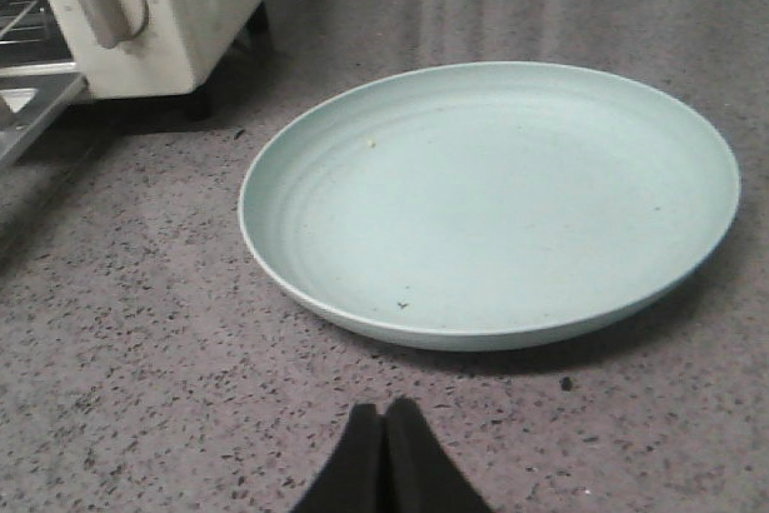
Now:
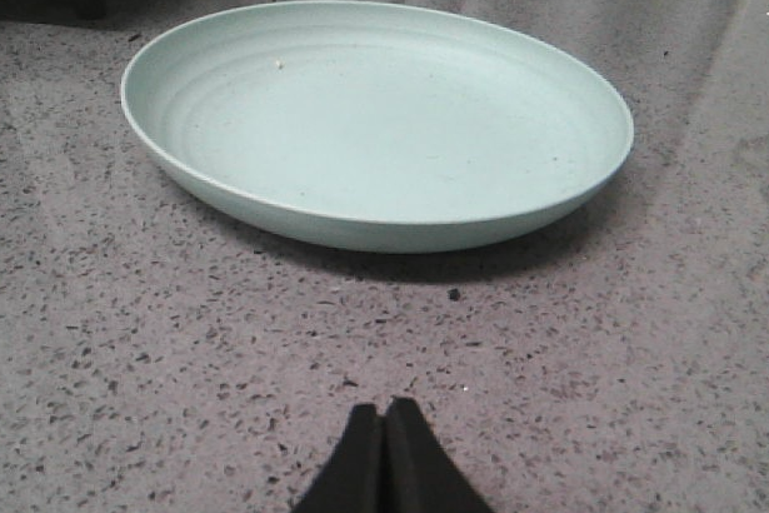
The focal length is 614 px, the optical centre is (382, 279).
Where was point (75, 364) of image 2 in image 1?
[234, 495]
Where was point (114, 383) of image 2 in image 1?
[268, 511]
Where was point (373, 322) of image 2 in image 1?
[489, 423]
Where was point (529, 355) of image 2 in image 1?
[649, 448]
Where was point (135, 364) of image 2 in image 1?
[283, 490]
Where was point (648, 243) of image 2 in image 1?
[767, 297]
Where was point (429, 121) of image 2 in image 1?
[521, 183]
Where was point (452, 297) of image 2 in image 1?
[564, 387]
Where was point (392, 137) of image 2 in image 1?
[485, 207]
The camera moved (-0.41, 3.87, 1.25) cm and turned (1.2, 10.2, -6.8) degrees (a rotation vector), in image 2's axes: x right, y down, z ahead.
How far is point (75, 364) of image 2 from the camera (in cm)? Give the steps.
Same point in image 1: (234, 495)
Lens distortion: small
Without the rotation = (234, 495) rotated by (-1.2, -10.2, 6.8) degrees = (82, 497)
Disparity in y = 497 - 364 = 133 px
Pixels from centre = 497 - 279 = 218 px
Depth = (focal length * move down - pixels from centre * move ahead) / disparity = (614 * 3.87 - 218 * 1.25) / 133 = (2376.18 - 272.5) / 133 = 2103.68 / 133 = 15.8 cm
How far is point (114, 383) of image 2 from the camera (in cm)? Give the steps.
Same point in image 1: (268, 511)
Lens distortion: small
Without the rotation = (268, 511) rotated by (-1.2, -10.2, 6.8) degrees = (119, 516)
Disparity in y = 516 - 383 = 133 px
Pixels from centre = 516 - 279 = 237 px
Depth = (focal length * move down - pixels from centre * move ahead) / disparity = (614 * 3.87 - 237 * 1.25) / 133 = (2376.18 - 296.25) / 133 = 2079.93 / 133 = 15.6 cm
